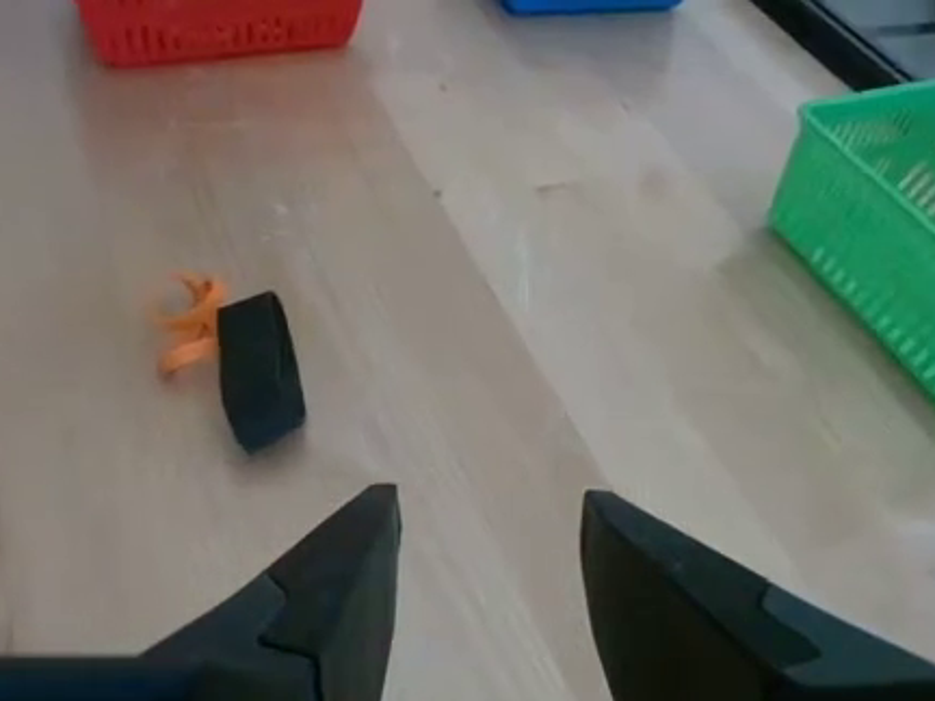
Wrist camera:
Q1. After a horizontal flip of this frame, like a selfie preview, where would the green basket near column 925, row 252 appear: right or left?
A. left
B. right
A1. A.

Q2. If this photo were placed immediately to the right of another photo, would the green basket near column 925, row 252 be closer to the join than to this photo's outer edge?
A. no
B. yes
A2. A.

